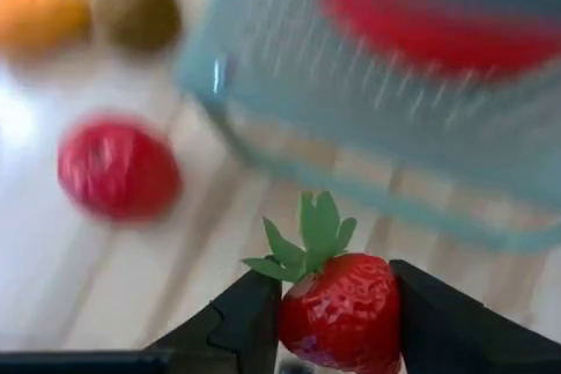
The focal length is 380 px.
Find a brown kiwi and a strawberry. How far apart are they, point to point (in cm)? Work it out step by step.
Brown kiwi: pixel (139, 20), depth ≈ 29.7 cm
Strawberry: pixel (339, 307), depth ≈ 8.8 cm
Offset across the image ≈ 22.2 cm
Depth offset = 29.7 - 8.8 = 20.9 cm
Distance = sqrt(offset across the image^2 + depth offset^2) = sqrt(22.2^2 + 20.9^2) = 30.5 cm
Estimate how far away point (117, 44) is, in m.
0.305
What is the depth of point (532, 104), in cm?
15.8
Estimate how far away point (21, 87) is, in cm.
33.3
